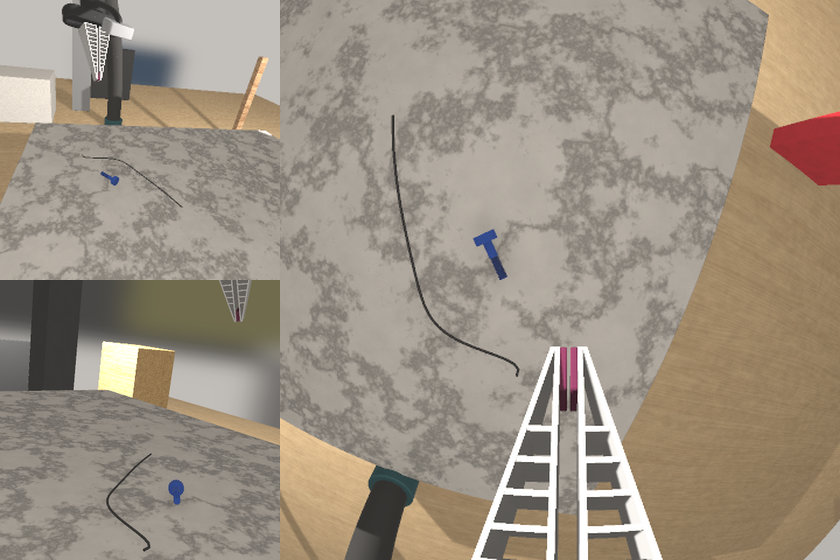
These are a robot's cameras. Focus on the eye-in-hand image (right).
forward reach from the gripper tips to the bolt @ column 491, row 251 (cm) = 25.3
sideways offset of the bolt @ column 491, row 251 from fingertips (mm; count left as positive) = 95
